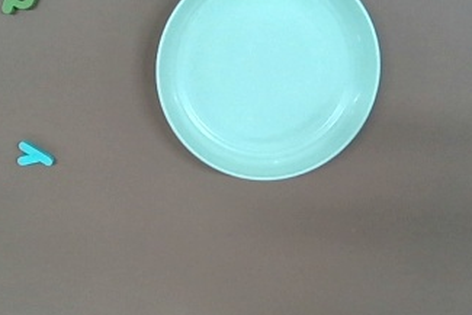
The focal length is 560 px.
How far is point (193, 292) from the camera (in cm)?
59.2
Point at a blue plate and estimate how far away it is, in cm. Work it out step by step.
Pixel: (267, 54)
Endpoints: (157, 68), (379, 68)
Span in the image = 379 - 157 = 222 px
Actual span ≈ 19.7 cm
Distance from the camera = focal length * actual span / span in the image = 560 * 19.7 / 222 = 49.7 cm
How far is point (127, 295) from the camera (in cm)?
59.2
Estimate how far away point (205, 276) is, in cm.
58.7
